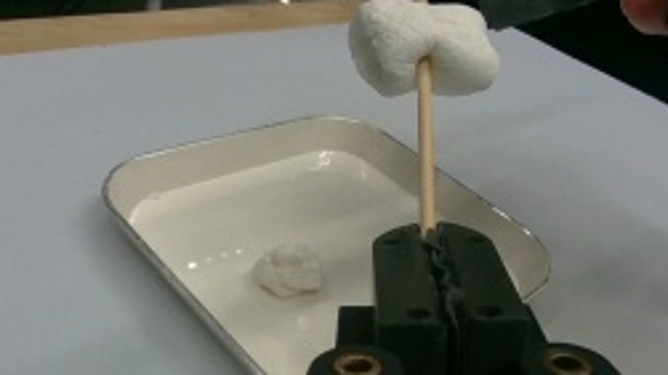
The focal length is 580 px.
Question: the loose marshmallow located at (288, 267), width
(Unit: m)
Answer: 0.03 metres

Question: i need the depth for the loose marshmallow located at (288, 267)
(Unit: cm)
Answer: 22 centimetres

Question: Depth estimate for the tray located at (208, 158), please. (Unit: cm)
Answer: 27 centimetres

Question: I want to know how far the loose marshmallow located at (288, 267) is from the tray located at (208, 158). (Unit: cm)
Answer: 8 centimetres

